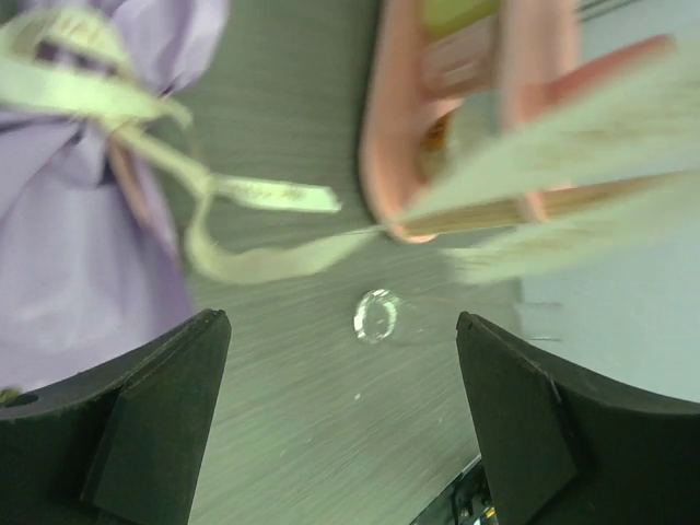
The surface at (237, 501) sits 36.8cm from the camera.
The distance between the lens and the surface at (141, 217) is 27.7cm.
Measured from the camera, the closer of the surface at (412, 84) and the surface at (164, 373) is the surface at (164, 373).
